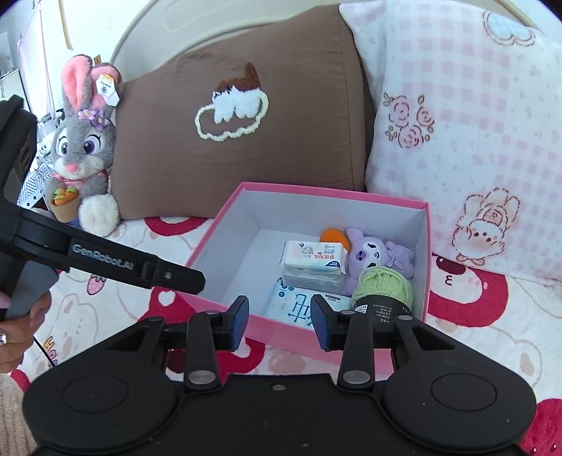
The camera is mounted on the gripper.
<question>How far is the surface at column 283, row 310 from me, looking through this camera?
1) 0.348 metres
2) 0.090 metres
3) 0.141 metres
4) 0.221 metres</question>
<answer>1)</answer>
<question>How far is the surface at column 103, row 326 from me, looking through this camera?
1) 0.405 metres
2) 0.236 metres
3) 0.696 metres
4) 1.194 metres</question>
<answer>1)</answer>
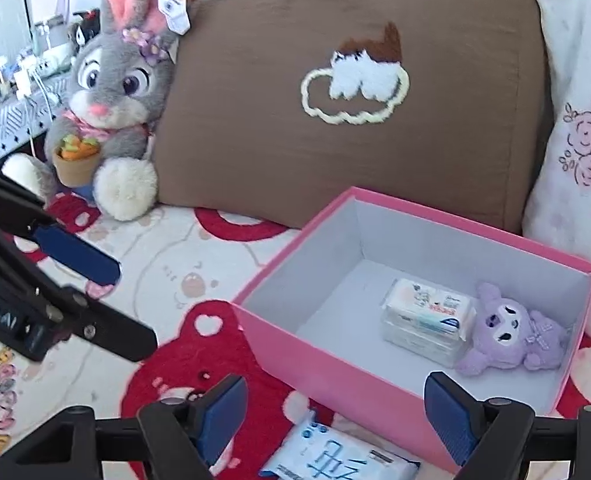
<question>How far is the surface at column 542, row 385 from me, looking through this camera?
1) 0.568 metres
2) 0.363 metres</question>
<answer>2)</answer>
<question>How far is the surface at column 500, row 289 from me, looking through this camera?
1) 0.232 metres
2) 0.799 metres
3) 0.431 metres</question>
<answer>3)</answer>
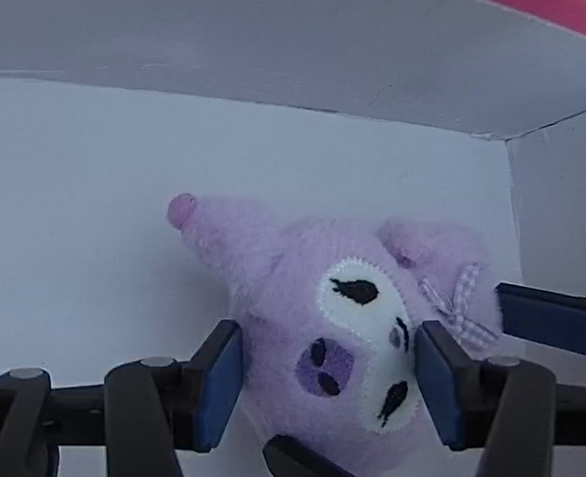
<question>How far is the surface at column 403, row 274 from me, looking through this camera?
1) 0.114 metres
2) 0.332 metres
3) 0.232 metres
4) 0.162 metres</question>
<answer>4)</answer>
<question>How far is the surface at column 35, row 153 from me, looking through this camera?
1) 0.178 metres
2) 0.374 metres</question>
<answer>1)</answer>
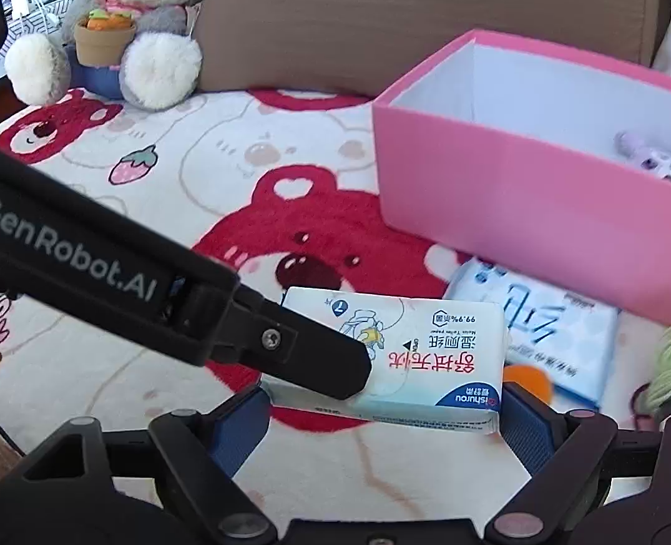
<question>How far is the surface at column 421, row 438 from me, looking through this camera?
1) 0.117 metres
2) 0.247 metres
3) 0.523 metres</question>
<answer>2)</answer>
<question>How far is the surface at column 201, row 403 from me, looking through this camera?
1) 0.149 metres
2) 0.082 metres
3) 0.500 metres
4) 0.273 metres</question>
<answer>4)</answer>
